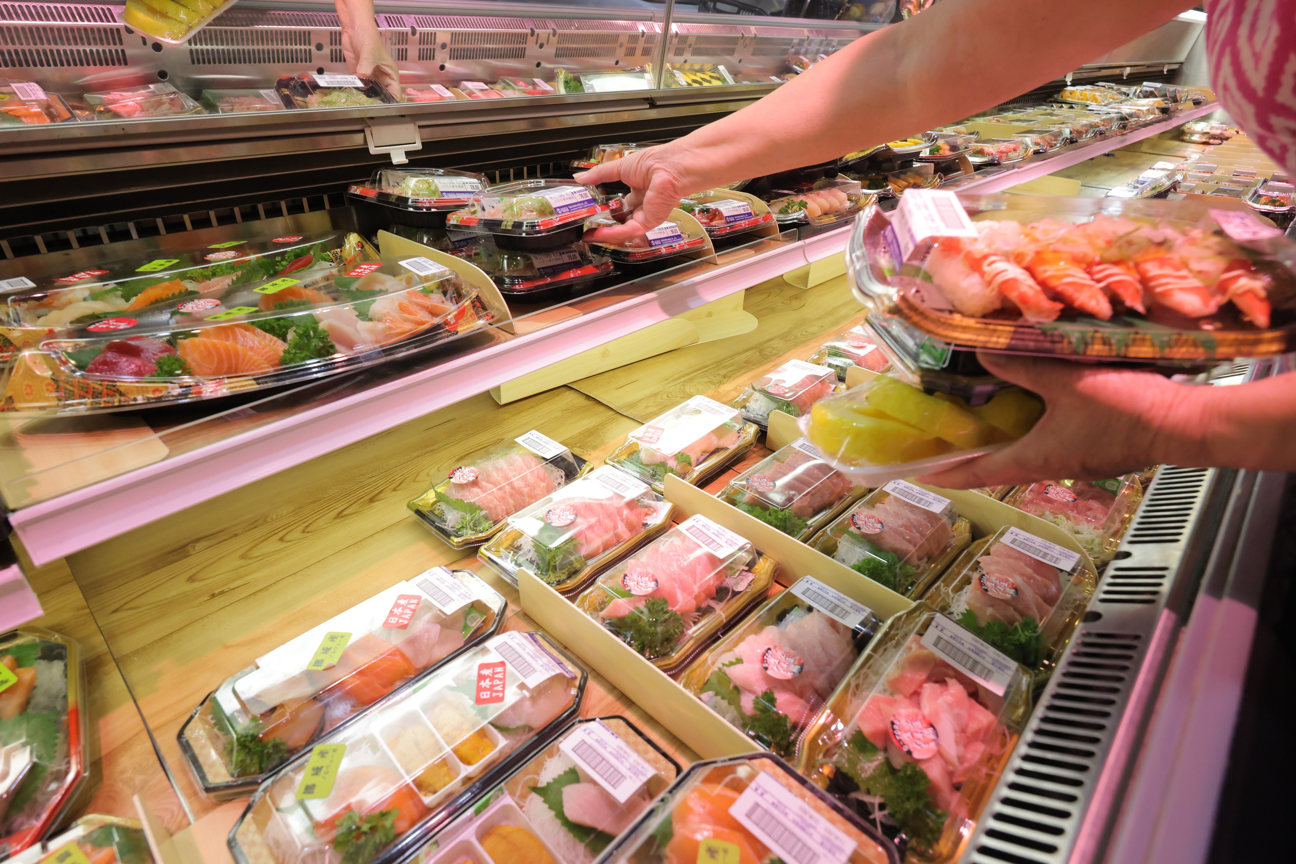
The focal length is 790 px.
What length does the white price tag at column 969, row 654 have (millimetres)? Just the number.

58

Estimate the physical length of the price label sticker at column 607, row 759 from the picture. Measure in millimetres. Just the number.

48

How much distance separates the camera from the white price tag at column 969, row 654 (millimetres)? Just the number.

463

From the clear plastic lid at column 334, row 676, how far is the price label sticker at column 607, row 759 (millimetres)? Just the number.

173

